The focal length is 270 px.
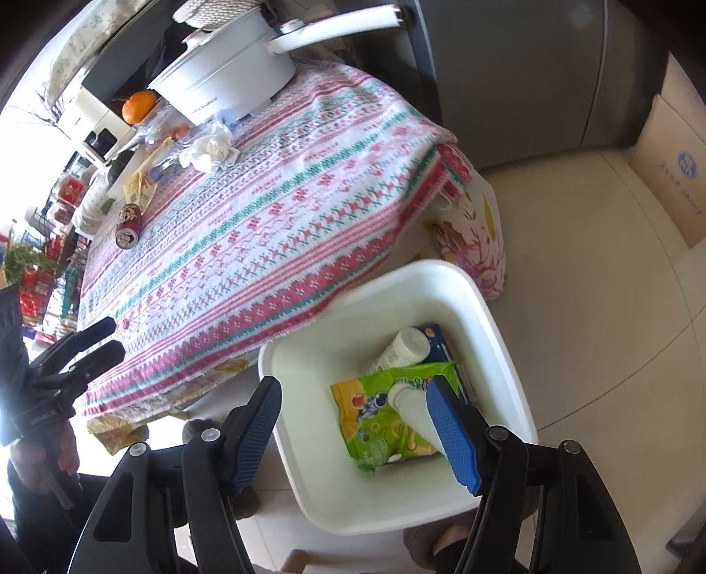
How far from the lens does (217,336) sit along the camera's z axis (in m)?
0.245

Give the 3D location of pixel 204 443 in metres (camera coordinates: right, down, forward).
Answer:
(-0.046, 0.040, 0.066)

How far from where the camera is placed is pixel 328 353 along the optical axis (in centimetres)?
34.4

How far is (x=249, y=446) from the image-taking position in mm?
75

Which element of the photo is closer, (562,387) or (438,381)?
(438,381)

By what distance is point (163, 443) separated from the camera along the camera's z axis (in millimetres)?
578

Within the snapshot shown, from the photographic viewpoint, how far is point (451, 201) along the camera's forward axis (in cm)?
23.6

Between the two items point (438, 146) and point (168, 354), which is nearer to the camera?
point (438, 146)

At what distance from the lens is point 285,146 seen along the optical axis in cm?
27.5

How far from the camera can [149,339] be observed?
0.268 meters

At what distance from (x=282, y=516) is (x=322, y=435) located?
35.7cm

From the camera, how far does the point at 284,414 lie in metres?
0.249

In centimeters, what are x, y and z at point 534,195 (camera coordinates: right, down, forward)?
(39.3, -25.2, 46.1)

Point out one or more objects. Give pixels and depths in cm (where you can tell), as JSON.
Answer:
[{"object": "bin", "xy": [463, 324]}, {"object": "green bag", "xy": [379, 415], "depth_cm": 34.1}]

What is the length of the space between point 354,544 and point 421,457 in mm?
271

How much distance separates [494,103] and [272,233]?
1.397 feet

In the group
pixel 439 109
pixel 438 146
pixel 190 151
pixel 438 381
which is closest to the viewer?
pixel 438 381

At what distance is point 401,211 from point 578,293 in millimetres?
438
